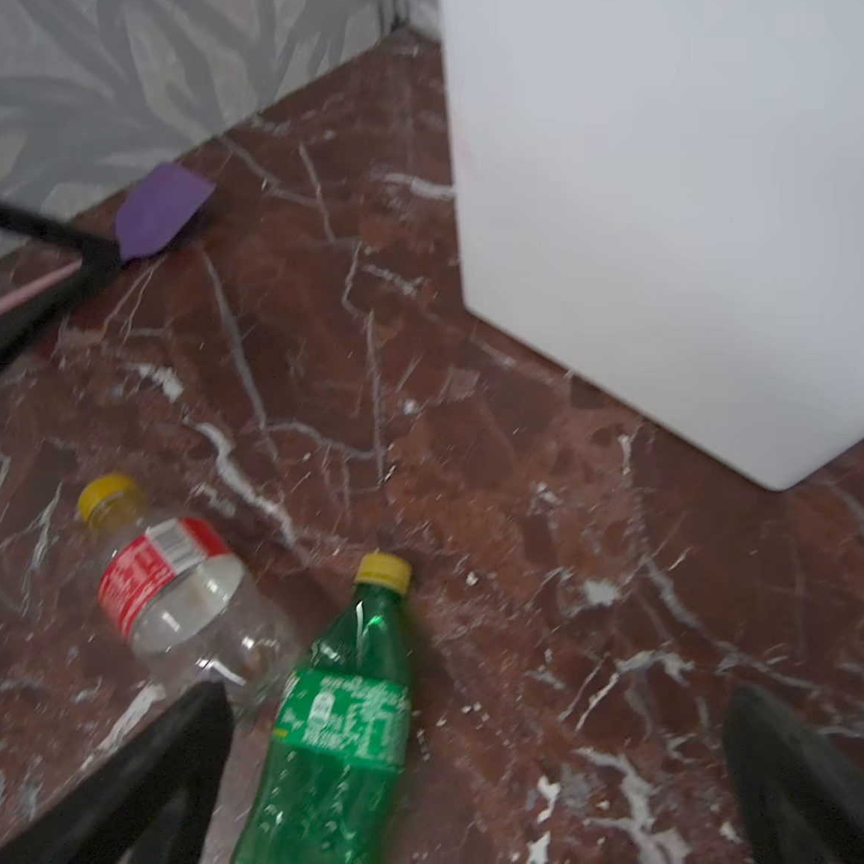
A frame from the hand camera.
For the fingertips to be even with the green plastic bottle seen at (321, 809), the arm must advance seven centimetres.
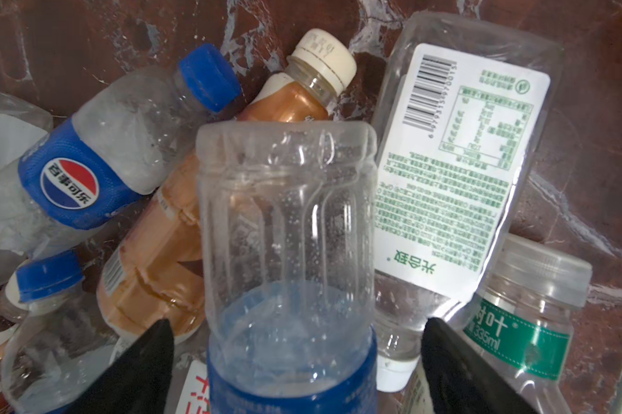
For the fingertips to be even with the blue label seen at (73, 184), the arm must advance seven centimetres.
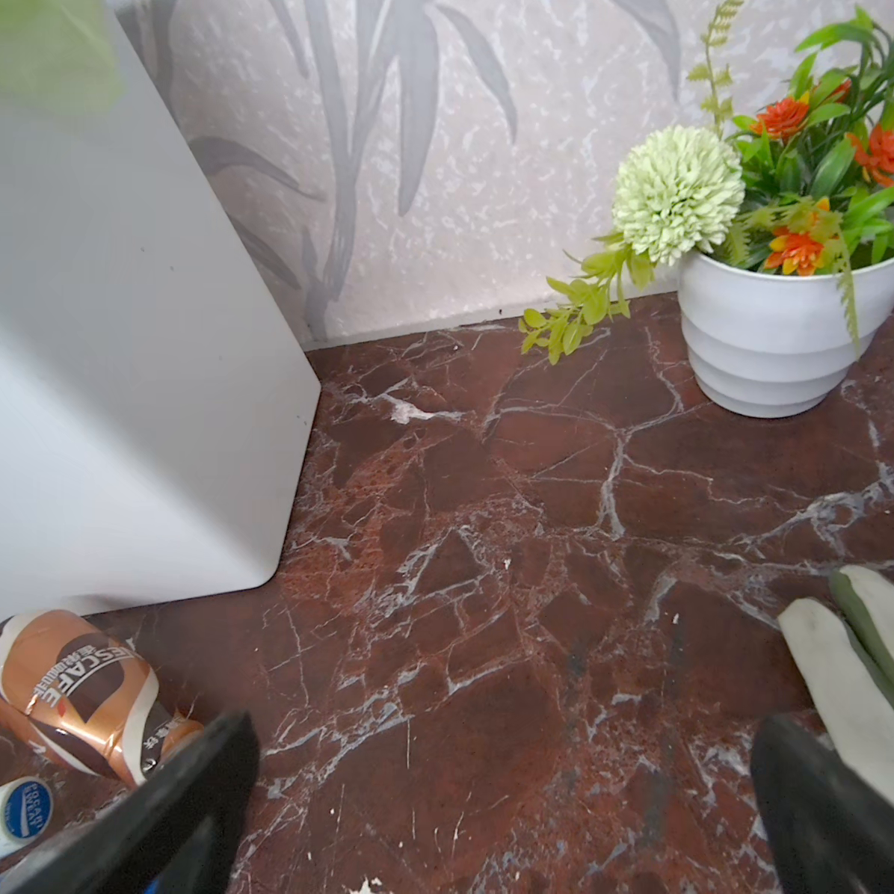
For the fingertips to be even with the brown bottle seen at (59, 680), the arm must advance thirteen centimetres.
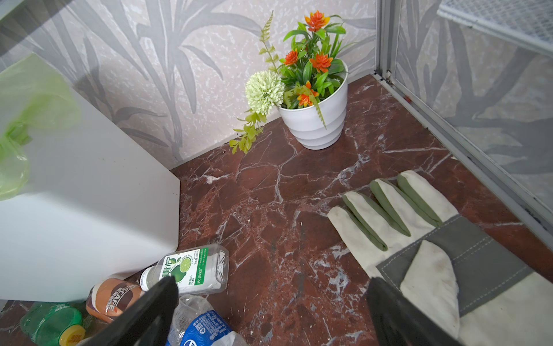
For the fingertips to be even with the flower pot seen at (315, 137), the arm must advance twenty-eight centimetres.
